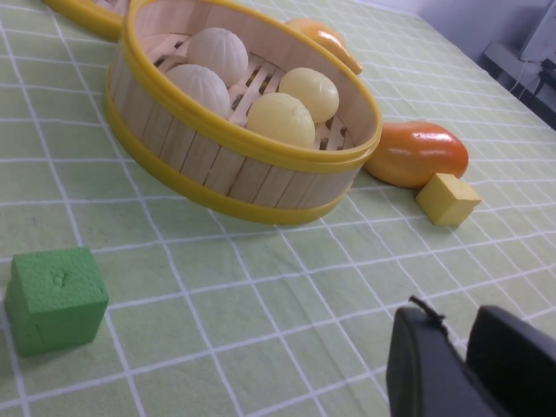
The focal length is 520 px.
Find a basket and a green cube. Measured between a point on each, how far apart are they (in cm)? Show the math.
Basket: pixel (266, 181), depth ≈ 35.0 cm
Green cube: pixel (55, 293), depth ≈ 23.1 cm
Offset in the image plane ≈ 11.2 cm
Depth offset = 35.0 - 23.1 = 11.9 cm
Total distance = √(offset in the image plane² + depth offset²) = √(11.2² + 11.9²) = 16.3 cm
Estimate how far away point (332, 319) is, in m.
0.34
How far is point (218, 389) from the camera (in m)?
0.27
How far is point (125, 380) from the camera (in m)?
0.25
